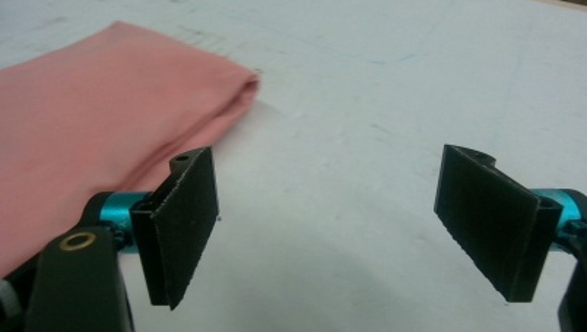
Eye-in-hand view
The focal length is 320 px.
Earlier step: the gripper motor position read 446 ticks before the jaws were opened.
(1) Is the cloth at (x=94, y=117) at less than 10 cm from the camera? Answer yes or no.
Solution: no
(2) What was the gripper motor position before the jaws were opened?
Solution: 446 ticks.
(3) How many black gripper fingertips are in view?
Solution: Two.
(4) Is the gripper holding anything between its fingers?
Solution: No, nothing.
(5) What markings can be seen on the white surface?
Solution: It has faint bluish lines and smudges on it.
